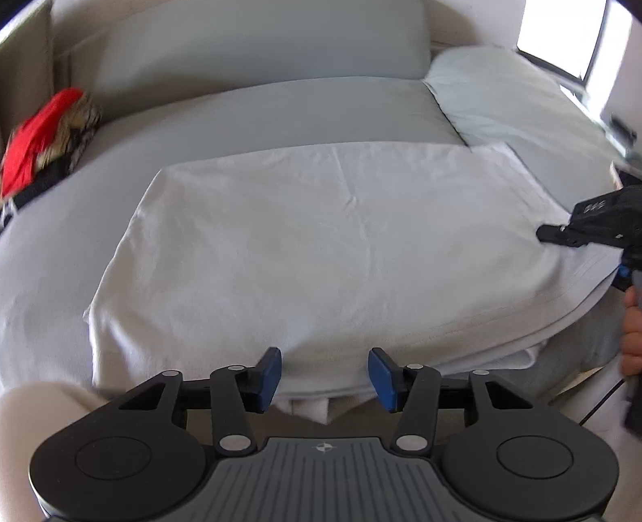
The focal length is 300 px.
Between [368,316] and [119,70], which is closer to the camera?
[368,316]

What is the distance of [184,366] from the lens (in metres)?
0.15

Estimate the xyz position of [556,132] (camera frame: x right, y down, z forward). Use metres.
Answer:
(0.347, -0.200, 0.323)

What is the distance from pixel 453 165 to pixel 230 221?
0.857 feet

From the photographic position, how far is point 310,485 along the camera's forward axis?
1.80 inches

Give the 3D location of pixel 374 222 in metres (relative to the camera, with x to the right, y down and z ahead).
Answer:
(0.044, -0.032, 0.250)

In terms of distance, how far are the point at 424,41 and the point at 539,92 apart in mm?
265

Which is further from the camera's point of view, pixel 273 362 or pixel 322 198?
pixel 322 198

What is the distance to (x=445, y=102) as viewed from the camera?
0.46m

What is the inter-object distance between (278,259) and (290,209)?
61 millimetres

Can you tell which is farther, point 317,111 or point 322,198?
point 317,111

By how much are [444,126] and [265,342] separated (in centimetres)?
42.1

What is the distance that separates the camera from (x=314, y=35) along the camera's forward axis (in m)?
0.49

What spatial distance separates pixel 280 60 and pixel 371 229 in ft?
1.57

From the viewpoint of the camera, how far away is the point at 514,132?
14.00 inches

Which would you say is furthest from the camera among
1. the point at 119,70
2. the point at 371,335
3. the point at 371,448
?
the point at 119,70

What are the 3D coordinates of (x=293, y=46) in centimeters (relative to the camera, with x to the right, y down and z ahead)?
(-5.8, -43.1, 49.7)

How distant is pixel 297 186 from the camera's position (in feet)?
0.94

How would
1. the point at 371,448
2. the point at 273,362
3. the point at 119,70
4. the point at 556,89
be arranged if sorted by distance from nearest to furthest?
the point at 371,448, the point at 273,362, the point at 556,89, the point at 119,70

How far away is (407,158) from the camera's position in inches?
13.14

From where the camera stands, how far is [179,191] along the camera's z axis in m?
0.27

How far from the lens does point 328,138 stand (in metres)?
0.37

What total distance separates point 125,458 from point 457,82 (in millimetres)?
634
